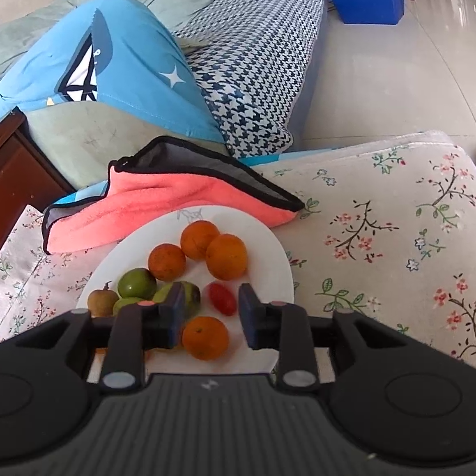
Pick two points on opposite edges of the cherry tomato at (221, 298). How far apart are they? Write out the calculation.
Actual size ≈ 2.8 cm
Edge pixels: (209, 284), (235, 313)
Size in pixels = √((235 − 209)² + (313 − 284)²) = 39 px
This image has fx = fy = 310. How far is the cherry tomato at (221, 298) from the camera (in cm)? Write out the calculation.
Depth = focal length × actual size ÷ size in pixels = 310 × 2.8 ÷ 39 = 22.3 cm
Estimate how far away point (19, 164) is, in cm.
44.0
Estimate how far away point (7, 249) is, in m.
0.40
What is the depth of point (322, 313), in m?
0.19
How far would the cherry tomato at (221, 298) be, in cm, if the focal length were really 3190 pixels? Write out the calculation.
Depth = focal length × actual size ÷ size in pixels = 3190 × 2.8 ÷ 39 = 229.0 cm
